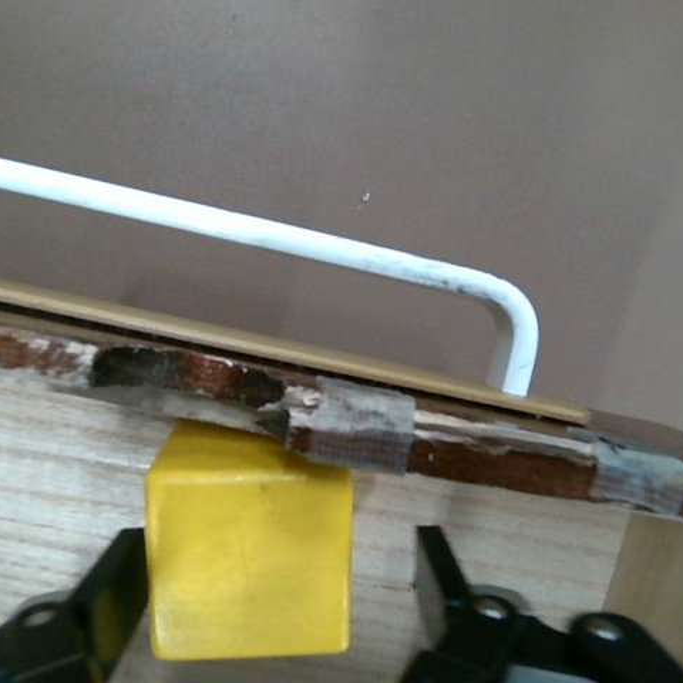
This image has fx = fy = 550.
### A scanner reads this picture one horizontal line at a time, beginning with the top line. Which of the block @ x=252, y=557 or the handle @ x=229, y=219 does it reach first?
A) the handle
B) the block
A)

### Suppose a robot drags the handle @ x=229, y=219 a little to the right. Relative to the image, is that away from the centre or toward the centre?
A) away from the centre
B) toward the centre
B)

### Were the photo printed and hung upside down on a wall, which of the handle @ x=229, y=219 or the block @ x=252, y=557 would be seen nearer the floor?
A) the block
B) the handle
B)

